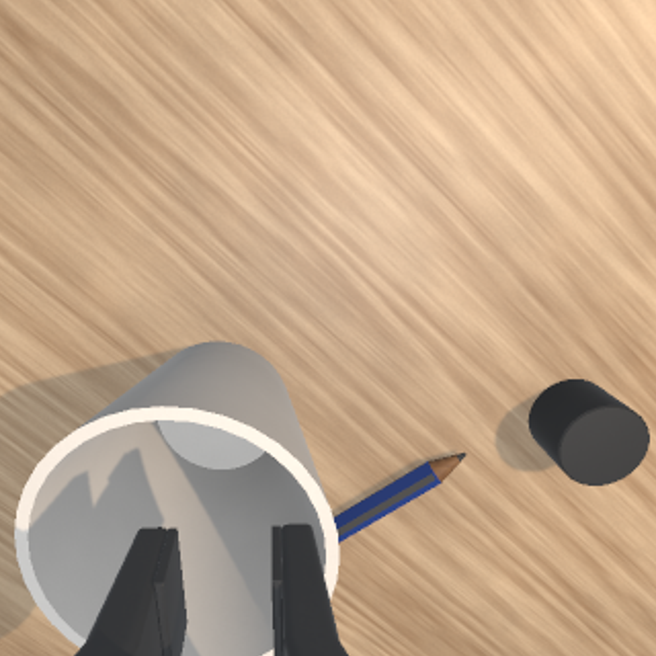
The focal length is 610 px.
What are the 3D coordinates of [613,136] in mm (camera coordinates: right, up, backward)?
(86, 56, -207)

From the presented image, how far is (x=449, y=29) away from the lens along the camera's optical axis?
7.76 inches

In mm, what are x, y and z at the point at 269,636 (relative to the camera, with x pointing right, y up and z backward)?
(-14, -76, -141)

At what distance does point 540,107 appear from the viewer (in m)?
0.20

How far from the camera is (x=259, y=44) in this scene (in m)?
0.19

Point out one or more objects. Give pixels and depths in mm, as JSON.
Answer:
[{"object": "cylinder", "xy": [589, 431], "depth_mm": 200}, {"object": "cup", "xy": [185, 495], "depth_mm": 201}]

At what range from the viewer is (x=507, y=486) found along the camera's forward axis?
23.4 cm

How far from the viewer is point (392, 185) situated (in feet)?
0.68

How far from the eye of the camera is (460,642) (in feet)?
0.82

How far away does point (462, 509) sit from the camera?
235 millimetres

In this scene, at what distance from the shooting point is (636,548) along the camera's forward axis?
244mm
